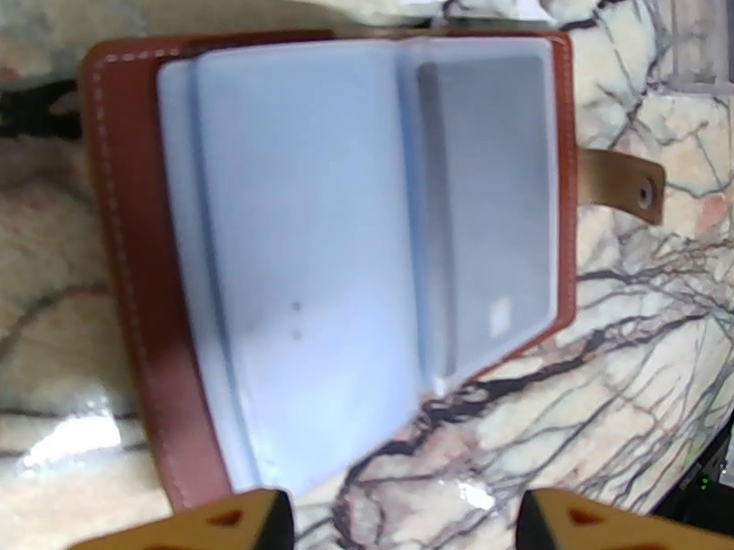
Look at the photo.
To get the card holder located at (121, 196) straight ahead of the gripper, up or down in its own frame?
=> Shift up.
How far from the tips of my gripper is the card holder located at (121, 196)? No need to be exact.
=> My estimate: 6 cm.
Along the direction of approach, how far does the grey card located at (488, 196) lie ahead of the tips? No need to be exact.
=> It's 9 cm.
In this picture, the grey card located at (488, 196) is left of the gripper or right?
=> Right, as far as I can tell.
